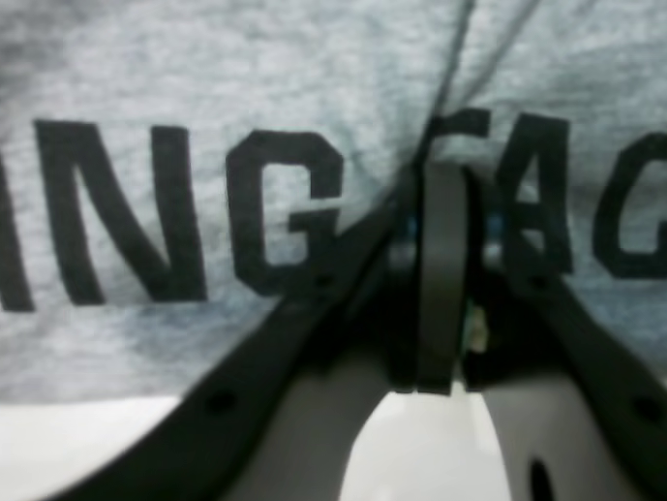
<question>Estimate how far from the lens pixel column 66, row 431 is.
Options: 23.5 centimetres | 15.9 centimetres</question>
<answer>15.9 centimetres</answer>
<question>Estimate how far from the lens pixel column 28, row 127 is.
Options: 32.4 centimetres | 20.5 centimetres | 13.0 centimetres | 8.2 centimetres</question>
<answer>13.0 centimetres</answer>
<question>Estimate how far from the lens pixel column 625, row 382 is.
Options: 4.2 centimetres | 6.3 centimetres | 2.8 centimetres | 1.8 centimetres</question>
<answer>6.3 centimetres</answer>
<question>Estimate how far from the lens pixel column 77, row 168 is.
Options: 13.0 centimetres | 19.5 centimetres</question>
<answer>13.0 centimetres</answer>
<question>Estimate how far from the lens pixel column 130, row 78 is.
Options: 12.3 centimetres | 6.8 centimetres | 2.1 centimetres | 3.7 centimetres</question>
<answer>12.3 centimetres</answer>
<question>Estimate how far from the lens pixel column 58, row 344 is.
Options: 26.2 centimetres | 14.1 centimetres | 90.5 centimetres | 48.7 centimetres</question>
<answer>14.1 centimetres</answer>
